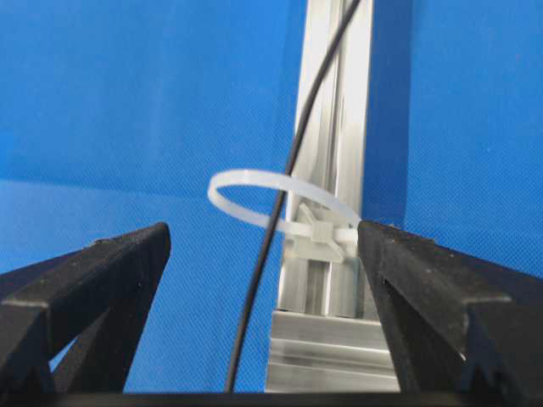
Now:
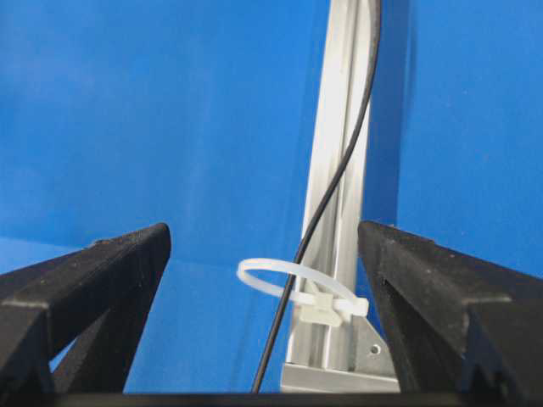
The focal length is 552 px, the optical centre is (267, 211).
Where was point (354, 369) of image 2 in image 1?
[362, 315]
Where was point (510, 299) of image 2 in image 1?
on the gripper
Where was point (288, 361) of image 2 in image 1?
[279, 307]
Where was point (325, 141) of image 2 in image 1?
[319, 36]
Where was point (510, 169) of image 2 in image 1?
out of view
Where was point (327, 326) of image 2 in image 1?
[326, 263]
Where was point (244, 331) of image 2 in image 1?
[224, 274]
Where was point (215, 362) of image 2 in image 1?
[189, 313]
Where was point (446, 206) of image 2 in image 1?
[468, 117]
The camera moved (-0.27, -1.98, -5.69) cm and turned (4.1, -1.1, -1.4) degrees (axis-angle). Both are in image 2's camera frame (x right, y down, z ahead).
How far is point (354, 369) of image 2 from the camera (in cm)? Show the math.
Match in image 1: (362, 315)
Lens distortion: small
Without the rotation = (362, 315) rotated by (-4.1, 1.1, 1.4) degrees = (371, 359)
Shift in x = 371 - 354 = 17 px
Pixels from centre = 371 - 267 = 104 px
Depth = (focal length * move right - pixels from centre * move ahead) / shift = (552 * (-0.27) - 104 * (-5.69)) / 17 = (-149.04 - (-591.76)) / 17 = 442.72 / 17 = 26.0 cm
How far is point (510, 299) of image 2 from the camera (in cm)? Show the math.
Match in image 1: it moves with the camera, so can't triangulate
Depth ≈ 8.6 cm
